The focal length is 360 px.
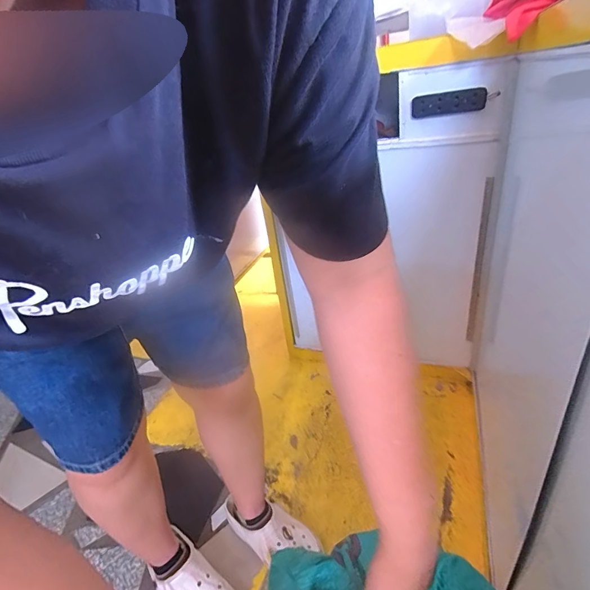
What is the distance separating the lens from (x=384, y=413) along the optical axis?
292mm

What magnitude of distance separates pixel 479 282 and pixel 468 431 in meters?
0.39

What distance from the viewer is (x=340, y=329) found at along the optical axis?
1.055 ft

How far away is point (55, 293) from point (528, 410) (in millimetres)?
1086

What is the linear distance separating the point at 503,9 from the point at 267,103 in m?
0.78

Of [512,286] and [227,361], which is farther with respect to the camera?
[512,286]

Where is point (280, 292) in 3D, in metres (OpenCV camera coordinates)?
(-0.048, -0.008, 1.192)

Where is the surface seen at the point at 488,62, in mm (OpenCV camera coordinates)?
(389, -467, 719)

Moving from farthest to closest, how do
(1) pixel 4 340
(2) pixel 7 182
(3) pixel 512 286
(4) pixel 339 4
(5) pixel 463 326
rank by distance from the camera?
(5) pixel 463 326 > (3) pixel 512 286 > (1) pixel 4 340 > (4) pixel 339 4 > (2) pixel 7 182

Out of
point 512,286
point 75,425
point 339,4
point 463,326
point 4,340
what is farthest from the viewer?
point 463,326

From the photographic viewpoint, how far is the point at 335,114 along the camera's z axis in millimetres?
220

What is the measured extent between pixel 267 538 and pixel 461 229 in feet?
2.75

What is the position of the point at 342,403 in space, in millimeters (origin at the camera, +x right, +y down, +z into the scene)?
(44, 100, 330)

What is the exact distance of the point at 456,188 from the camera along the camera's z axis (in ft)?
2.91

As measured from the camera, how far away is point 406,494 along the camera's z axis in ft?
0.90

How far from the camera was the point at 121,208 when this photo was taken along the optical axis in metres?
0.20

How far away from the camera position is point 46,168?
0.16 m

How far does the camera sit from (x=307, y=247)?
0.30 m

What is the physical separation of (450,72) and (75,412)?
0.89 metres

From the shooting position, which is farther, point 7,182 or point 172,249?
point 172,249

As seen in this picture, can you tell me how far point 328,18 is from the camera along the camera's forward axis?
0.18 meters

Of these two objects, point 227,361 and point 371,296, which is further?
point 227,361

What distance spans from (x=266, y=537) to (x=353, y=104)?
80.5 cm
